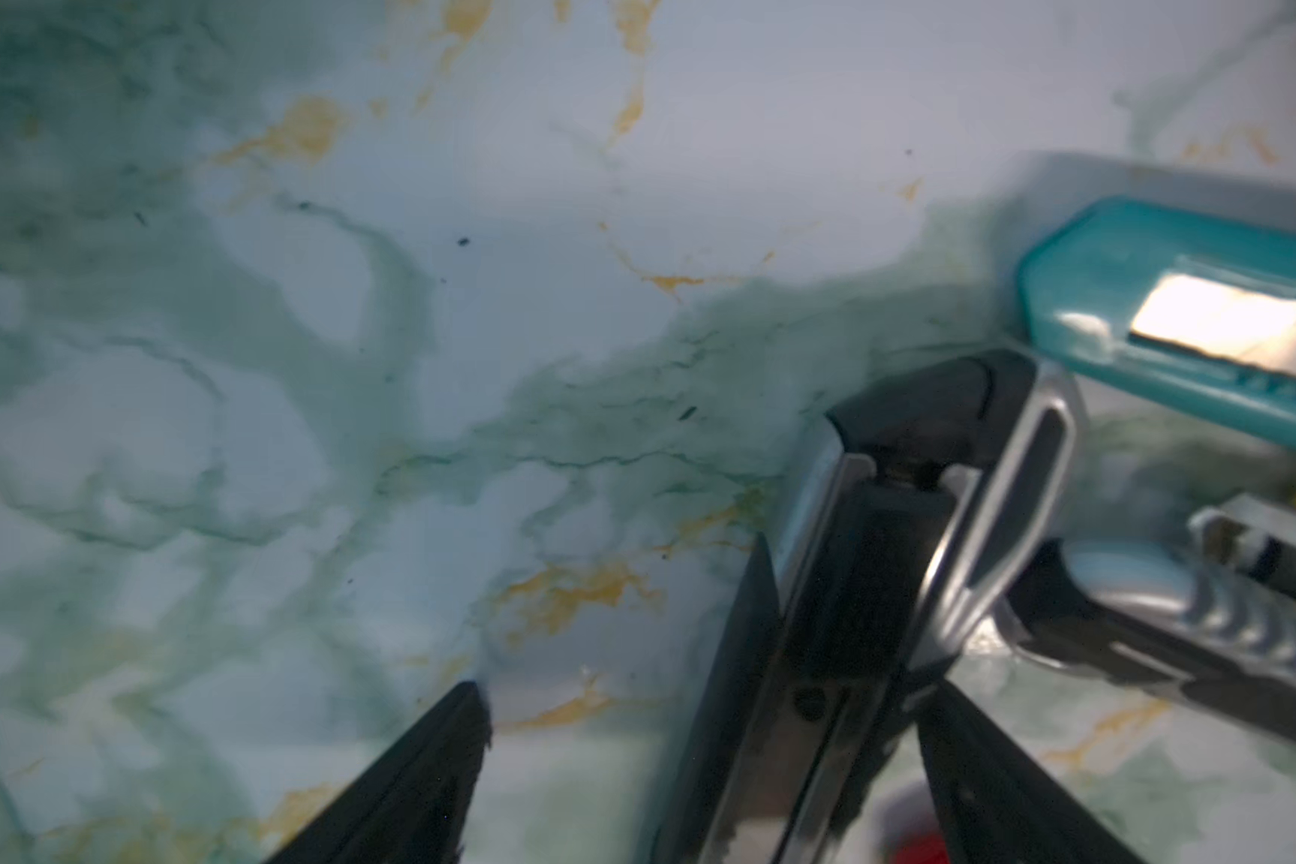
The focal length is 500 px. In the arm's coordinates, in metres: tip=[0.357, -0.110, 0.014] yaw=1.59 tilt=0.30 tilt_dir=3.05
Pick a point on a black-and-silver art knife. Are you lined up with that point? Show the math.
Black-and-silver art knife: at (843, 594)
Spot straight below the gripper: (692, 697)
Offset right in the image ~ 0.021 m
Offset up in the image ~ 0.031 m
Image right, in the arm's axes = (cos(yaw), sin(yaw)) = (cos(1.59), sin(1.59)) = (-0.019, 1.000)
Image up, in the arm's axes = (-sin(yaw), cos(yaw)) = (-1.000, -0.019)
Move = offset right * image right + offset up * image up = 0.021 * (-0.019, 1.000) + 0.031 * (-1.000, -0.019) = (-0.031, 0.020) m
Goal = tip + move = (0.357, -0.110) + (-0.031, 0.020) = (0.326, -0.090) m
Distance to move = sqrt((-0.031)**2 + 0.020**2) = 0.037 m
Lined up (within 0.02 m)? 0.037 >= 0.02, so no
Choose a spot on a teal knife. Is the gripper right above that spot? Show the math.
Teal knife: at (1195, 312)
Spot straight below the gripper: (692, 697)
Offset right in the image ~ 0.073 m
Offset up in the image ~ 0.069 m
Image right, in the arm's axes = (cos(yaw), sin(yaw)) = (cos(1.59), sin(1.59)) = (-0.019, 1.000)
Image up, in the arm's axes = (-sin(yaw), cos(yaw)) = (-1.000, -0.019)
Move = offset right * image right + offset up * image up = 0.073 * (-0.019, 1.000) + 0.069 * (-1.000, -0.019) = (-0.070, 0.072) m
Goal = tip + move = (0.357, -0.110) + (-0.070, 0.072) = (0.287, -0.038) m
Distance to move = sqrt((-0.070)**2 + 0.072**2) = 0.100 m
Lined up (within 0.02 m)? 0.100 >= 0.02, so no
